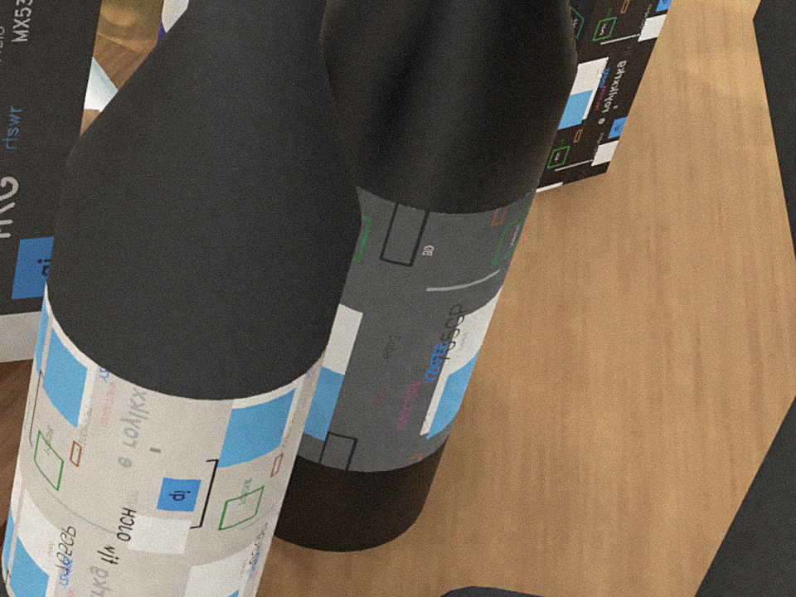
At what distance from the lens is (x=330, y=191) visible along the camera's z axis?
0.498 metres

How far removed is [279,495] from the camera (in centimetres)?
56.6

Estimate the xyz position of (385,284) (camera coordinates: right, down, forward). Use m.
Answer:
(-0.004, -0.004, 0.609)

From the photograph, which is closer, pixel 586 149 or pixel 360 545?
pixel 360 545

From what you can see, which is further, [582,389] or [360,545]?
[582,389]

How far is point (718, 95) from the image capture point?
0.954 m

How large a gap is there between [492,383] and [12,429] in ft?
0.615

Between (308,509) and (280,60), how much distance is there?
23.7 centimetres

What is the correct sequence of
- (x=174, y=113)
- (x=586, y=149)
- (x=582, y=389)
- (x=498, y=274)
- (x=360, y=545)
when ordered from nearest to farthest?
1. (x=174, y=113)
2. (x=498, y=274)
3. (x=360, y=545)
4. (x=582, y=389)
5. (x=586, y=149)

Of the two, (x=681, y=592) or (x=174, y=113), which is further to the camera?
(x=681, y=592)

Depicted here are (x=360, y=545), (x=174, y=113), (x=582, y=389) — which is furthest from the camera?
(x=582, y=389)

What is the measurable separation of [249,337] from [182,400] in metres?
0.026

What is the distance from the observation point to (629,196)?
0.879 metres

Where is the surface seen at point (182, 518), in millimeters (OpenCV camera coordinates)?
(-57, 58, 541)

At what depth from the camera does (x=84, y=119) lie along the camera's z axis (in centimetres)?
76.9

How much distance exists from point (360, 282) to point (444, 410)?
0.070 m

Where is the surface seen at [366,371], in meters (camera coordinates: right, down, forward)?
(-0.010, 0.023, 0.633)

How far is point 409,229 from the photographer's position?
59.5 cm

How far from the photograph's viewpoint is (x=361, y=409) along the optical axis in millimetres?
643

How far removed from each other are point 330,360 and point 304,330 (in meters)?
0.121

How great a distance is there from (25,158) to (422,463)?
0.534 ft

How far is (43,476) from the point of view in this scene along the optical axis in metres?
0.551

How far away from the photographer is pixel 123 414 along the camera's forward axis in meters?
0.518
